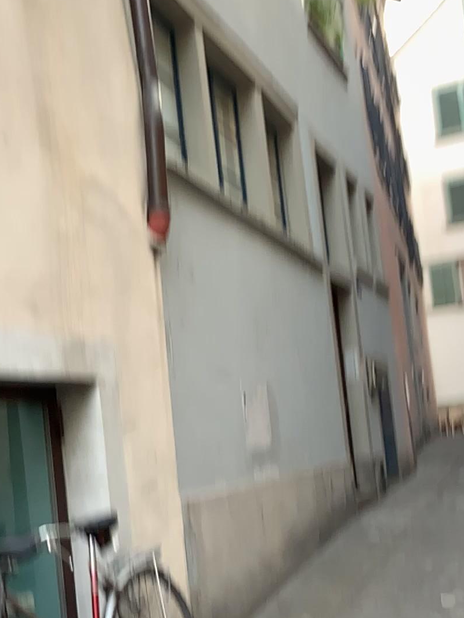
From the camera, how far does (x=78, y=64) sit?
4.29 meters

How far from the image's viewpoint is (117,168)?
14.9 feet

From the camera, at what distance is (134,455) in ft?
13.8

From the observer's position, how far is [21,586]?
3778mm

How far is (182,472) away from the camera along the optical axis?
4741mm

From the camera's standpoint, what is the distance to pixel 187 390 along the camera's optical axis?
494 cm

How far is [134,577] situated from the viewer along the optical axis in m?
3.89

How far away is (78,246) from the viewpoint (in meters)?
3.98

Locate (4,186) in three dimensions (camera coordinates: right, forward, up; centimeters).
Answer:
(-86, 354, 46)

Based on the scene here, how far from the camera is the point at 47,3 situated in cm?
411

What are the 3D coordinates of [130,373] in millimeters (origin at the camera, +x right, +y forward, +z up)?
(-469, 4299, -296)
